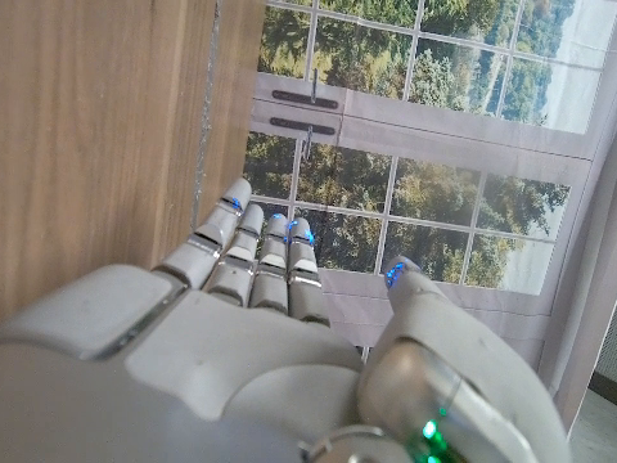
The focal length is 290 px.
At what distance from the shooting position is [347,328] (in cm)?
60.9

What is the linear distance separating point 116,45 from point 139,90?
0.091ft

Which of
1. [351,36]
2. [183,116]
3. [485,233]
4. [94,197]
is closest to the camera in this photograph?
[94,197]

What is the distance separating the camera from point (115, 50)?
151mm

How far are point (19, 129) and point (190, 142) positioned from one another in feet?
0.550

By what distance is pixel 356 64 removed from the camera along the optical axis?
0.552m

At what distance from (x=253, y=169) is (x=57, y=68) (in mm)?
444

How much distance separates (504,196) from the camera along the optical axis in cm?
59.6

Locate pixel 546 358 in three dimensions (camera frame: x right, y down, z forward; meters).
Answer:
(0.560, 0.275, 0.647)

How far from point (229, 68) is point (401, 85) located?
0.349 m

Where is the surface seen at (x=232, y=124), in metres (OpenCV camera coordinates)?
(-0.107, -0.139, 0.414)

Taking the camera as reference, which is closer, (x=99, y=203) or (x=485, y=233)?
(x=99, y=203)

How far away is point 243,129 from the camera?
1.624ft

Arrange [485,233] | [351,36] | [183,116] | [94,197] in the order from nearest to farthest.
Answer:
1. [94,197]
2. [183,116]
3. [351,36]
4. [485,233]

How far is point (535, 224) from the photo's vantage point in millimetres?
607

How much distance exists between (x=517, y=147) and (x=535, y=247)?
0.677 ft

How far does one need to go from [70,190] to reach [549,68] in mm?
782

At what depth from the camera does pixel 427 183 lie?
58.5cm

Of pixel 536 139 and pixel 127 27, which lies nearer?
pixel 127 27

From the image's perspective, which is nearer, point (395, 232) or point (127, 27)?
point (127, 27)

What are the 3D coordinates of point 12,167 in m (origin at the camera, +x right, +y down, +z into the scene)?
(-0.105, -0.021, 0.106)

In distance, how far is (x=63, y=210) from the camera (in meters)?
0.132

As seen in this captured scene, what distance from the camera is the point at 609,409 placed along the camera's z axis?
103.3cm
